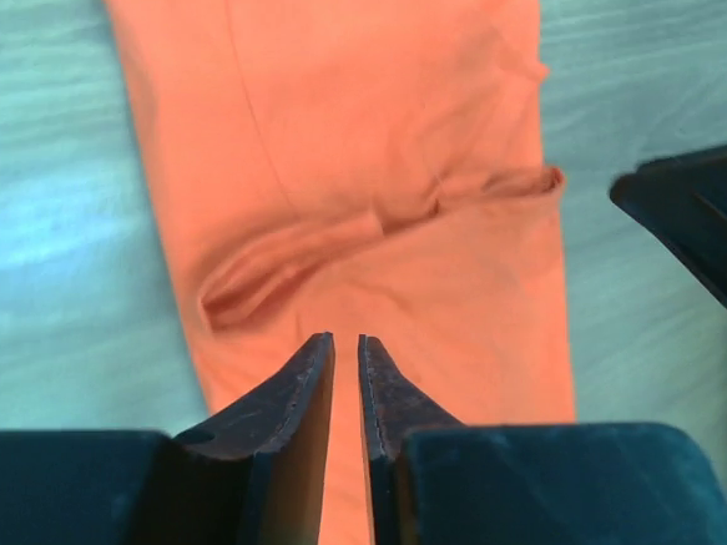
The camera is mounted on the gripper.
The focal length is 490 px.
Q: Check if point (559,109) is closer to camera than point (651,308).
A: yes
Q: Find the distance between point (304,487) and the camera. Use a full sentence.
A: The estimated depth of point (304,487) from the camera is 9.4 cm.
Q: What depth does the camera see point (637,373) at? Use a full sentence.
A: Relative to the camera, point (637,373) sits at a depth of 37.5 cm.
Q: What's the depth to point (726,449)? Use a full sentence.
A: Looking through the camera, point (726,449) is about 44.2 cm away.
